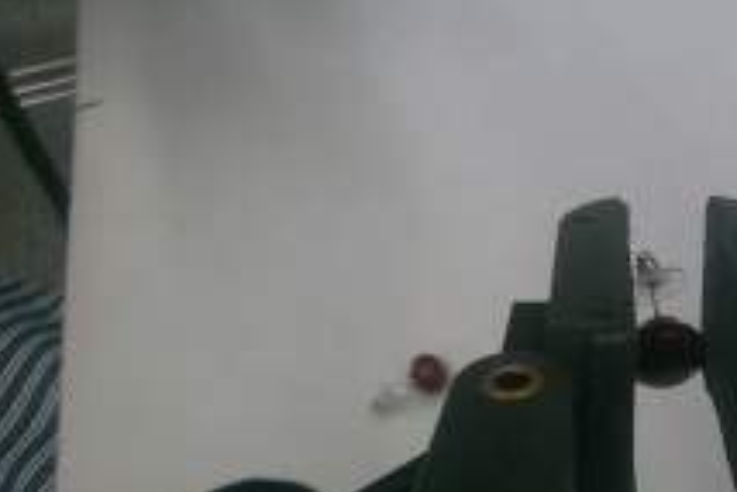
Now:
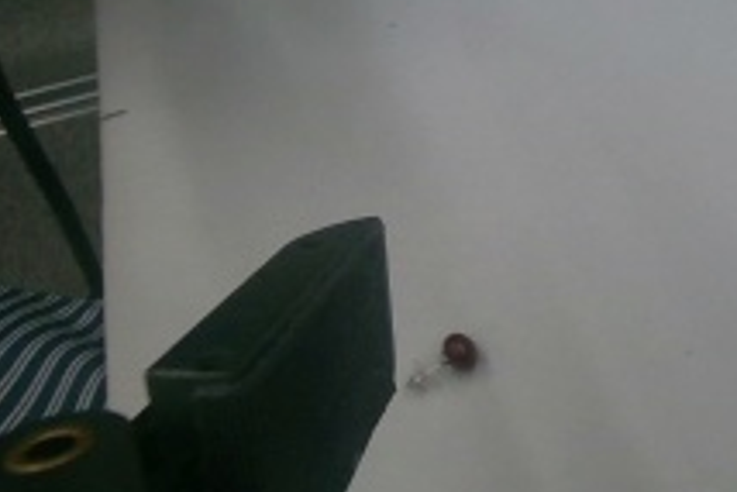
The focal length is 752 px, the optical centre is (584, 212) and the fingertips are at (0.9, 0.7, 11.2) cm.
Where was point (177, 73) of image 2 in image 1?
[156, 65]
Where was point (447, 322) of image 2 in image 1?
[417, 342]
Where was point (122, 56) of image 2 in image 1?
[101, 45]
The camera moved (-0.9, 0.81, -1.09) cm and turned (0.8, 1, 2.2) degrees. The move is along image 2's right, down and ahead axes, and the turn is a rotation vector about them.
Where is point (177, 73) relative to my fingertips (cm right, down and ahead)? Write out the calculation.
Same point in image 1: (156, 65)
Lens distortion: small
Without the rotation = (156, 65) rotated by (-0.8, -1, -2.2) degrees = (134, 91)
Disparity in x = 134 - 177 = -43 px
Pixels from centre = 134 - 584 = -450 px
Depth = (focal length · move right - pixels from centre · move ahead) / disparity = (752 · (-0.9) - (-450) · (-1.09)) / (-43) = (-676.8 - 490.5) / (-43) = -1167.3 / (-43) = 27.1 cm
Right of the camera ≈ -14.8 cm
Down from the camera ≈ -5.1 cm
From the fingertips = (right, down, depth) - fingertips = (-14.8, -5.1, 27.1) - (0.9, 0.7, 11.2) = (-15.7, -5.8, 15.9) cm
Between the fingers? no
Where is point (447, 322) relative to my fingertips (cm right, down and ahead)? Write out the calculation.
Same point in image 1: (417, 342)
Lens distortion: small
Without the rotation = (417, 342) rotated by (-0.8, -1, -2.2) degrees = (408, 360)
Disparity in x = 408 - 447 = -39 px
Pixels from centre = 408 - 584 = -176 px
Depth = (focal length · move right - pixels from centre · move ahead) / disparity = (752 · (-0.9) - (-176) · (-1.09)) / (-39) = (-676.8 - 191.84) / (-39) = -868.64 / (-39) = 22.3 cm
Right of the camera = (x - centre x) · depth / focal length = (447 - 584) · 22.3 / 752 = -4.1 cm
Down from the camera = (y - centre y) · depth / focal length = (322 - 212) · 22.3 / 752 = 3.3 cm
From the fingertips = (right, down, depth) - fingertips = (-4.1, 3.3, 22.3) - (0.9, 0.7, 11.2) = (-5.0, 2.6, 11.1) cm
Between the fingers? no
